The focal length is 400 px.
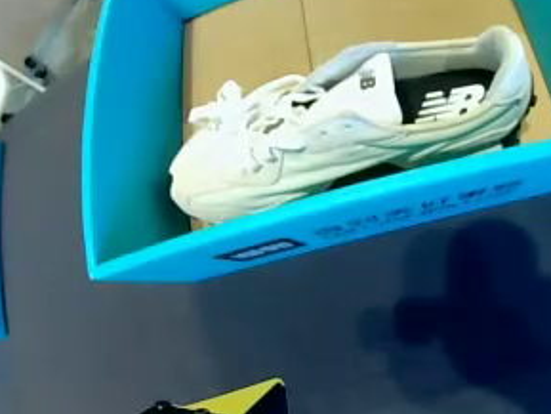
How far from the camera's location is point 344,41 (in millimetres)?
365

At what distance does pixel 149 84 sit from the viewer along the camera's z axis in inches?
14.45

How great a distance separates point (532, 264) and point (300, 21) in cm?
32.4

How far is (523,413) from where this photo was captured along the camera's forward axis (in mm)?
253

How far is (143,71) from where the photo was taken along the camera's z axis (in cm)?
36.0

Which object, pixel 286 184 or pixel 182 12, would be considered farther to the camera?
pixel 182 12

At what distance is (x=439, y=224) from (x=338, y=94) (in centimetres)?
14.0

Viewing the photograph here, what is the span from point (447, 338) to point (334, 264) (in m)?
0.112

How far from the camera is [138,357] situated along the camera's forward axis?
39.8 centimetres

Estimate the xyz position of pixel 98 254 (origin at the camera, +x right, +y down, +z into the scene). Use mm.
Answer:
(-127, 28, 261)

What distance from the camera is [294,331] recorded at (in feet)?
1.106

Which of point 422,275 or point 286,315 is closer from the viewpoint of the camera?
point 422,275

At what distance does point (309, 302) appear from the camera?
1.101 ft

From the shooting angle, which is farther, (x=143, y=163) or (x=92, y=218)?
(x=143, y=163)

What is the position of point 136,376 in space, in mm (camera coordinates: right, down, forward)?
(-167, 172, 397)

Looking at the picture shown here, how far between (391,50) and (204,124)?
155mm

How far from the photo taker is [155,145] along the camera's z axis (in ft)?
1.183
